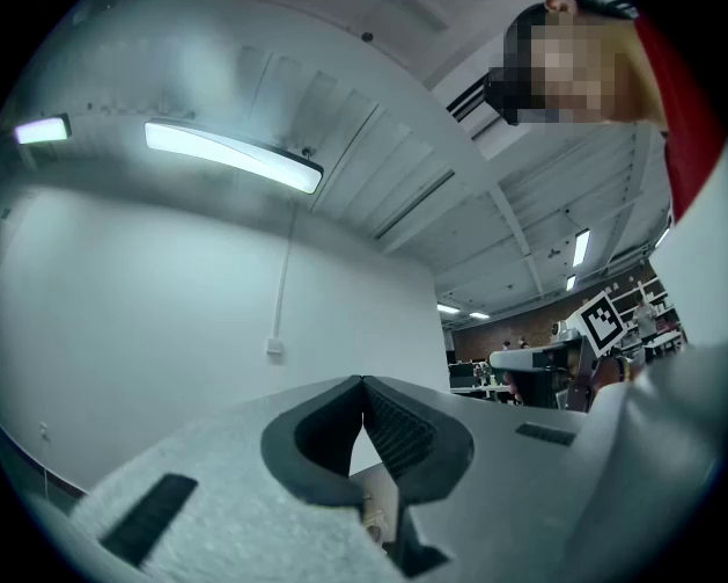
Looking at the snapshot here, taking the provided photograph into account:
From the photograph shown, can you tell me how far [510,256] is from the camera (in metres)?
2.386

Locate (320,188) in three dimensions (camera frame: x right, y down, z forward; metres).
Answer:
(-0.389, -0.917, 1.386)

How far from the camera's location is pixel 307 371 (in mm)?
1106

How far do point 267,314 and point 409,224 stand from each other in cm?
153.8

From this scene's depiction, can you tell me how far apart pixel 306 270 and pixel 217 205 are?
0.933 meters

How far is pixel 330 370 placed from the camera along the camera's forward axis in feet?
3.948

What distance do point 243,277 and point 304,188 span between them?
28.69 inches

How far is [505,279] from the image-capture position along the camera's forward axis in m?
3.330

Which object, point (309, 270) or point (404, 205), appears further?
point (404, 205)

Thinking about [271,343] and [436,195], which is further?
[436,195]

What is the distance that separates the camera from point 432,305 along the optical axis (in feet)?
7.589

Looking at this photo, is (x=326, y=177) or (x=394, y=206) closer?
(x=326, y=177)

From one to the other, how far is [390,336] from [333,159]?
5.351 ft

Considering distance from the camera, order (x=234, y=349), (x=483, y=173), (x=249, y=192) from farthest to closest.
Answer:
1. (x=249, y=192)
2. (x=483, y=173)
3. (x=234, y=349)

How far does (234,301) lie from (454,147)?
174.8cm

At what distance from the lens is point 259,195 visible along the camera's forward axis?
133.5cm

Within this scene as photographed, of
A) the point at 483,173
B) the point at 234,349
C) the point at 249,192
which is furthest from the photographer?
the point at 249,192

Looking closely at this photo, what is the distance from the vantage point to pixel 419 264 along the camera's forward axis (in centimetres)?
248.9

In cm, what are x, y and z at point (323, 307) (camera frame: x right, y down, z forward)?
(-32.1, 12.9, 135.3)

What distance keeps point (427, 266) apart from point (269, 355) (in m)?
2.445

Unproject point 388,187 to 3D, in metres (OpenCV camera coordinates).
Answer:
(0.221, -0.937, 1.419)

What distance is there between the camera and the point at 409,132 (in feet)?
3.173

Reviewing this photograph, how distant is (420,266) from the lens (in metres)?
2.493
